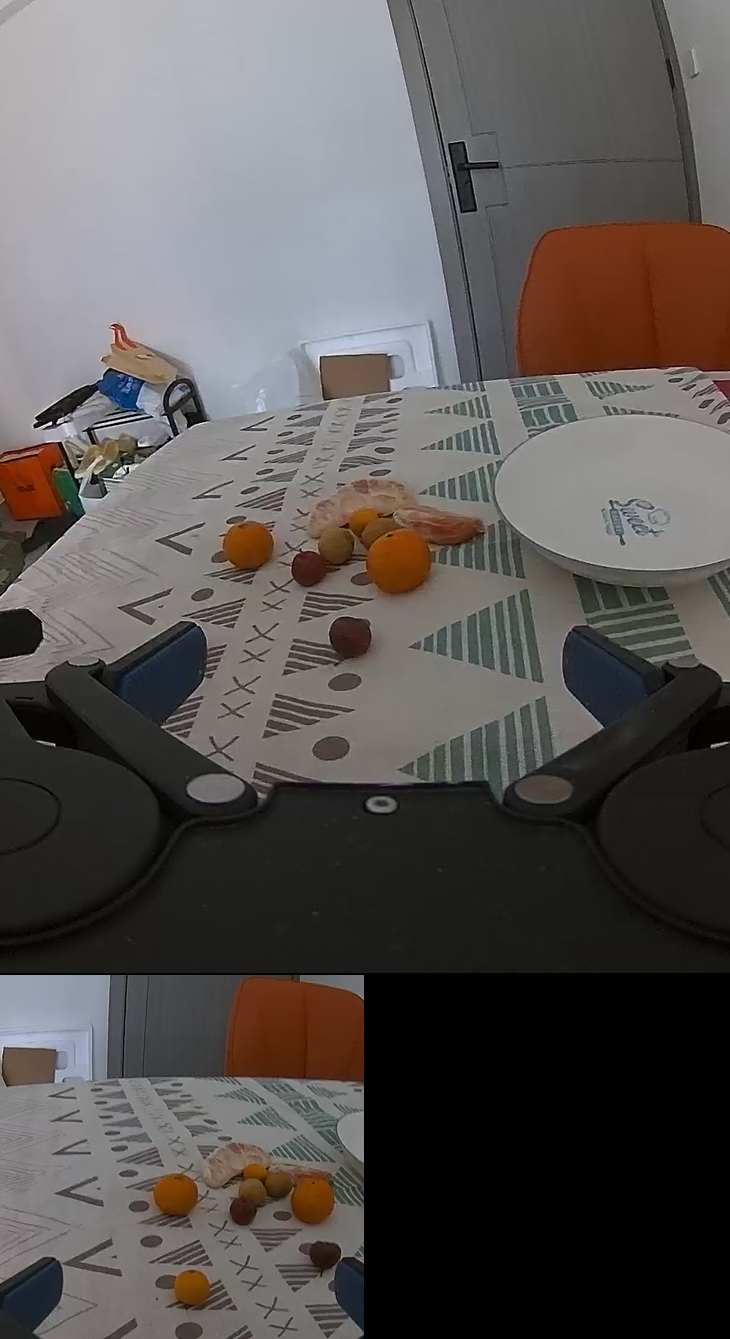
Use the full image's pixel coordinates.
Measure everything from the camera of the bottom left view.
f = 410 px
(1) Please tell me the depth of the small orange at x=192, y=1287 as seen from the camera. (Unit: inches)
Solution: 10.8 in.
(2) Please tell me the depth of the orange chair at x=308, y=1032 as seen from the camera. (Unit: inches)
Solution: 38.4 in.
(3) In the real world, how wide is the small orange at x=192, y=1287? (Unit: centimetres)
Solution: 2.6 cm.
